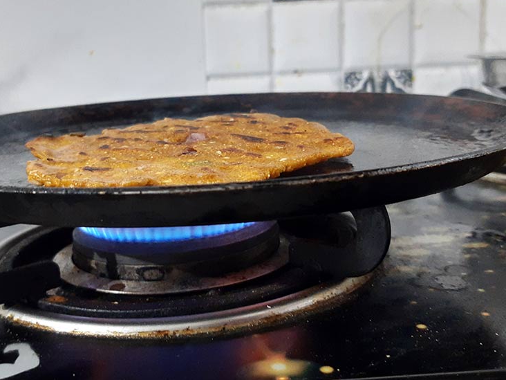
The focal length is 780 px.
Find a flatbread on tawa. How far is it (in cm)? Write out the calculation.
Location: (184, 153)
Opposite edges: (28, 163), (349, 140)
Size in pixels = √((349 − 28)² + (163 − 140)²) = 322 px
True size ≈ 15.2 cm
Distance = focal length × true size ÷ size in pixels = 780 × 15.2 ÷ 322 = 36.8 cm
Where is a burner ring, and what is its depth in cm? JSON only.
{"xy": [191, 323], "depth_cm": 31.6}
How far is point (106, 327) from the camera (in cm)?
31.6
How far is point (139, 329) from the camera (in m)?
0.315
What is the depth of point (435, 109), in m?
0.449
